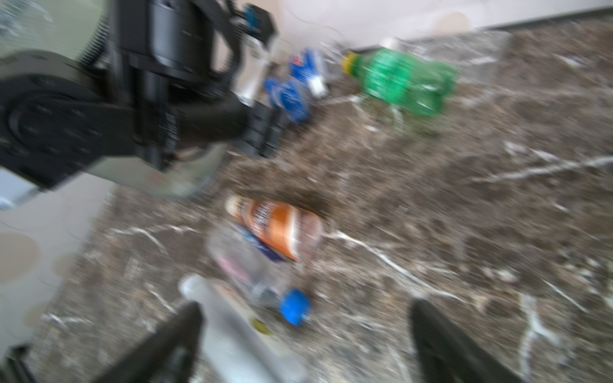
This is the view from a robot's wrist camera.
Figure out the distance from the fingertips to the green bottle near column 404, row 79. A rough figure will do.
about 29 cm
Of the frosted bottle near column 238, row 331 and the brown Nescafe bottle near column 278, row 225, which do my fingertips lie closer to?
the brown Nescafe bottle
